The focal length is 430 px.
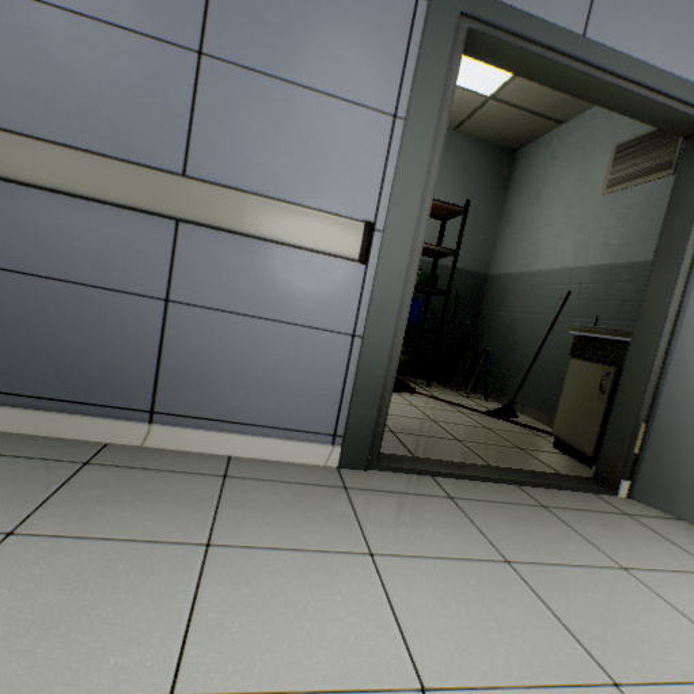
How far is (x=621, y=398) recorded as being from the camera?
8.21 ft

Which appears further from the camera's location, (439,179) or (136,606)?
(439,179)

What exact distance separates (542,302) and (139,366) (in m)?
4.20

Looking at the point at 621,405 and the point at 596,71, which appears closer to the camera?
the point at 596,71

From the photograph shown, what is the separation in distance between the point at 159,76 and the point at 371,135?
33.9 inches

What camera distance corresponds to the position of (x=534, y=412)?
4.47m

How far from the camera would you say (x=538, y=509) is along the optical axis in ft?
6.50

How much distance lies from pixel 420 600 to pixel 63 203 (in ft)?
6.30

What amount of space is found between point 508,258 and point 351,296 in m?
4.27

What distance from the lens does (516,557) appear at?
150 centimetres

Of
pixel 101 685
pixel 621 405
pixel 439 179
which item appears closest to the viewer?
pixel 101 685

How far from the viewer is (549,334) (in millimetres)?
4503

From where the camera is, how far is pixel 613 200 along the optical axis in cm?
397

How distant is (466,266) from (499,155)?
5.03 ft

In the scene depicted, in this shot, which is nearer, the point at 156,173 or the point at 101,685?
the point at 101,685

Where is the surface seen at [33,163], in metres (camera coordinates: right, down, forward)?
(-1.15, -0.67, 1.71)

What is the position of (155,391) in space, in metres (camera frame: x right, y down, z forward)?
(-0.82, 0.20, 1.92)

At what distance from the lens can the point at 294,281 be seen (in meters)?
1.97

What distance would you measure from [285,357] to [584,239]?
3640 millimetres

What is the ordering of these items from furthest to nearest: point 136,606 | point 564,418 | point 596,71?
point 564,418 > point 596,71 > point 136,606

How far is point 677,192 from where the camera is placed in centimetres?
241

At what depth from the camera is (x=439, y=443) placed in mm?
2843

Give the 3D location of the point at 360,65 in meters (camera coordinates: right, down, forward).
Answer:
(0.06, -1.19, 1.91)
